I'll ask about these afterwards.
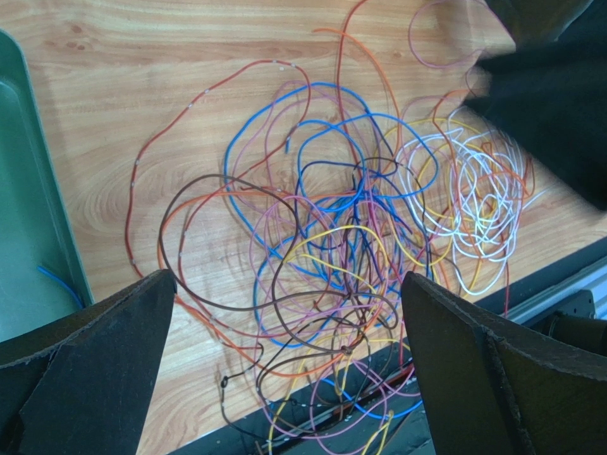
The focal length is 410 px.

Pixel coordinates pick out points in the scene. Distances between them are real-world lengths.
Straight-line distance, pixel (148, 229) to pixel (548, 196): 48.7 centimeters.
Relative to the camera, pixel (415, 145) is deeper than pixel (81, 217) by 15.5 centimeters.
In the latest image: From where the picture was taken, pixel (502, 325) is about 9.6 centimeters away.
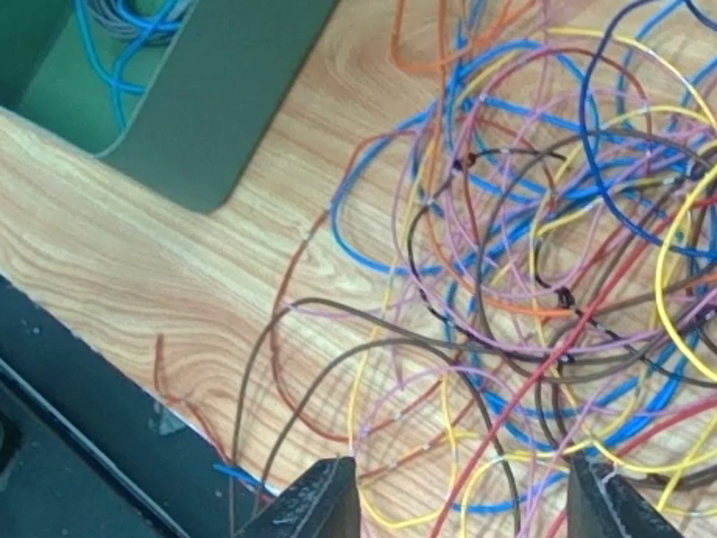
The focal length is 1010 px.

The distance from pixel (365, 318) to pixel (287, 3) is 13.8 centimeters.
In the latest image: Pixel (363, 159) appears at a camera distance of 39.8 centimeters.
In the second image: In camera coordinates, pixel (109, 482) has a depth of 41.8 centimeters.
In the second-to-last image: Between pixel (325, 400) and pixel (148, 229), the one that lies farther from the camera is pixel (325, 400).
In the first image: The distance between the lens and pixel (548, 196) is 52.6 centimeters.
